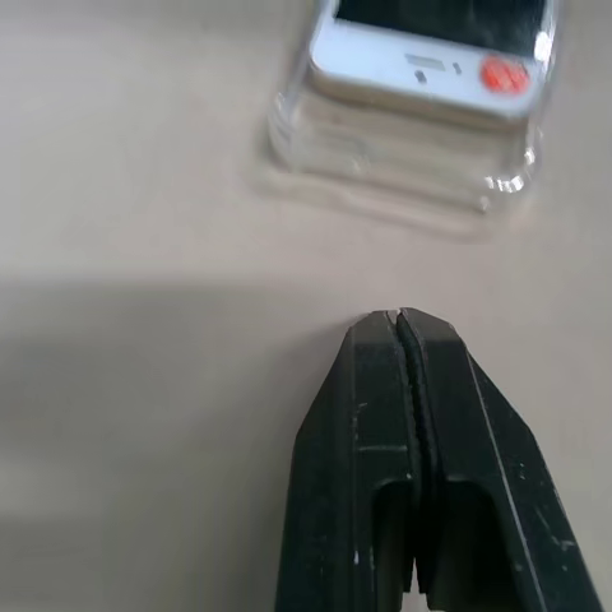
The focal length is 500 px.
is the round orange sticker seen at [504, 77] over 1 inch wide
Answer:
No.
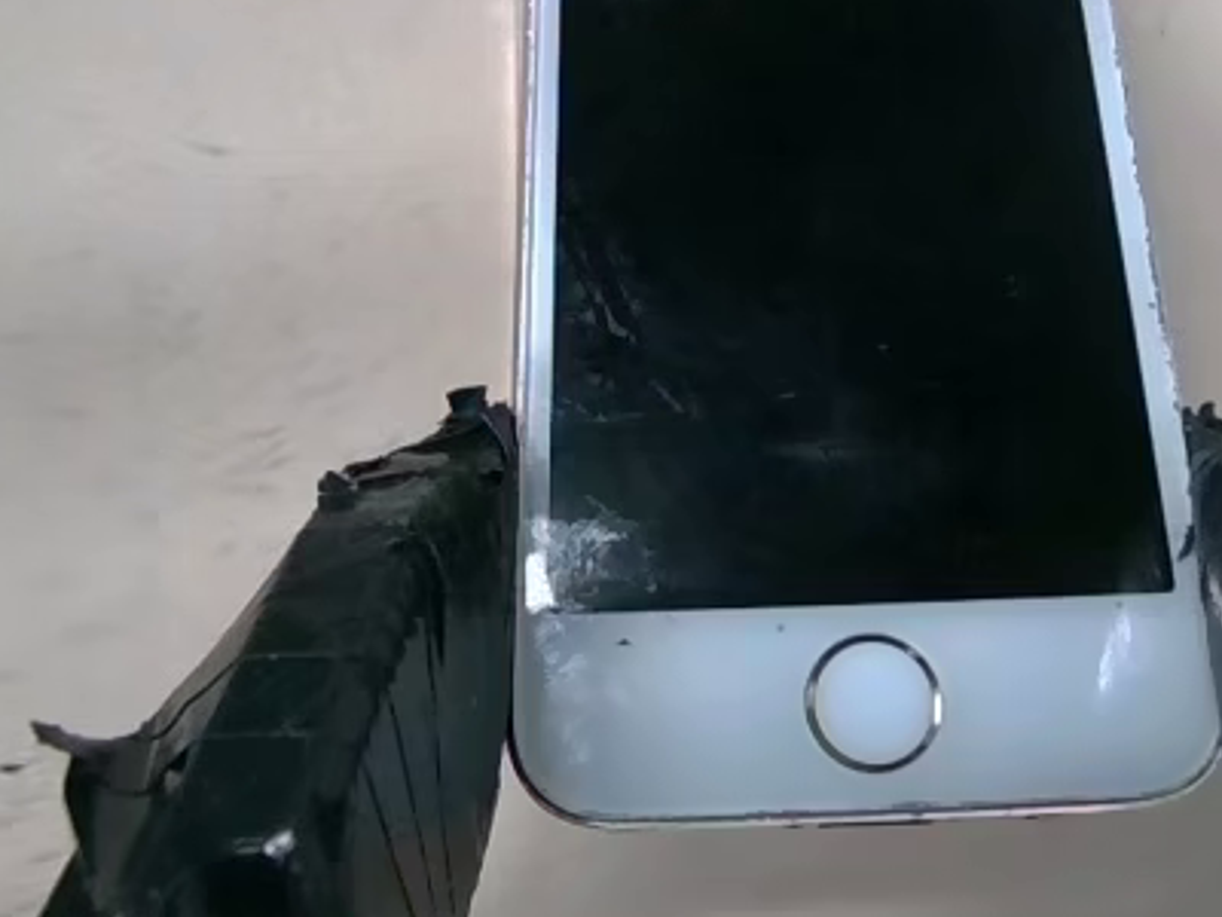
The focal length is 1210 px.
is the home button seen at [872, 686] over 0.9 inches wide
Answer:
No.
